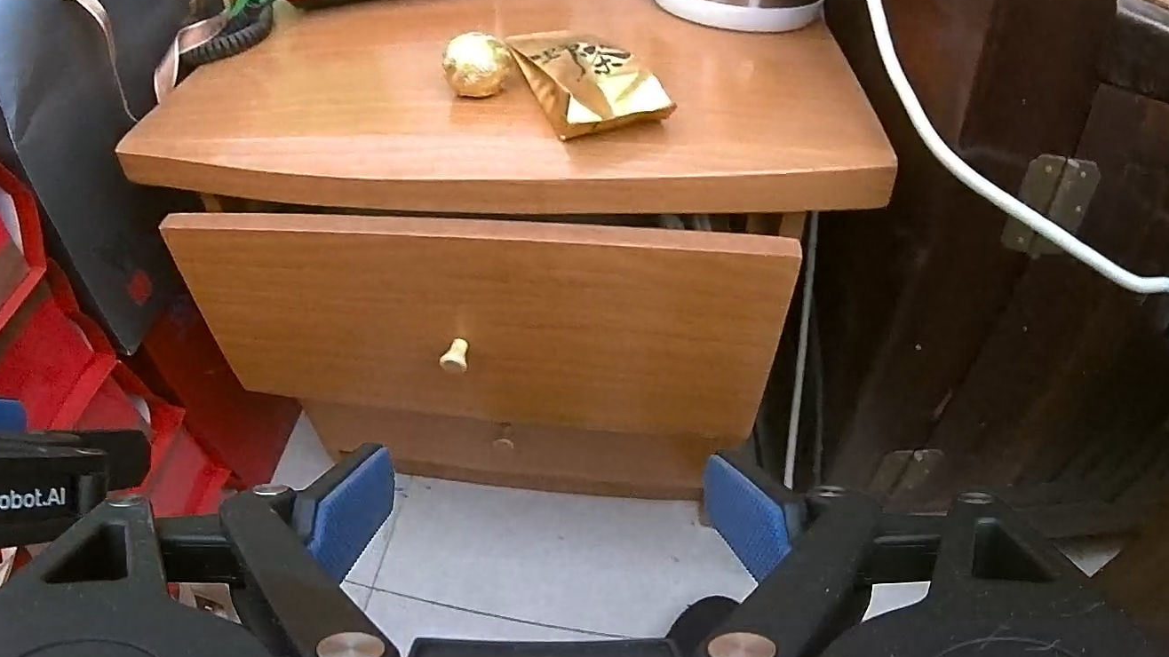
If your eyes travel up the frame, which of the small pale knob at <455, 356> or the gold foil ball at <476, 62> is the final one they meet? the gold foil ball
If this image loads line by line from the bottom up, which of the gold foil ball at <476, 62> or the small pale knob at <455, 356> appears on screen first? the small pale knob
